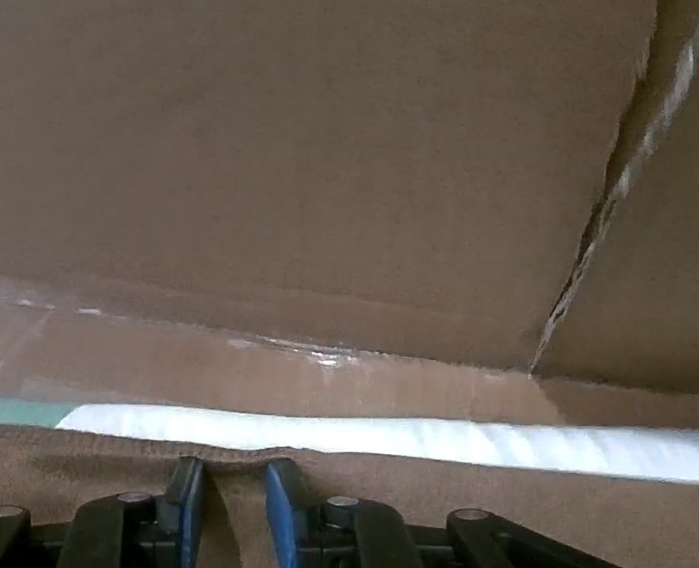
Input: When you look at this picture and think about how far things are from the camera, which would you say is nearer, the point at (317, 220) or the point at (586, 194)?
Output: point at (586, 194)
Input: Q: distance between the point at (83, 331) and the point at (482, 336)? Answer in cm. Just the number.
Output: 14.5
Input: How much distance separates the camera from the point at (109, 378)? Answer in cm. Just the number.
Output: 18.8
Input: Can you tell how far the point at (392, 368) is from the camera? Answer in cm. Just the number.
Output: 19.5
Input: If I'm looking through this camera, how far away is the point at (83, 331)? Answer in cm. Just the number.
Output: 20.4
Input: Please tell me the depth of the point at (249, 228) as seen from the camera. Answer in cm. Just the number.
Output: 17.4
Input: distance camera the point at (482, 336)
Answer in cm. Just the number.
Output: 18.6
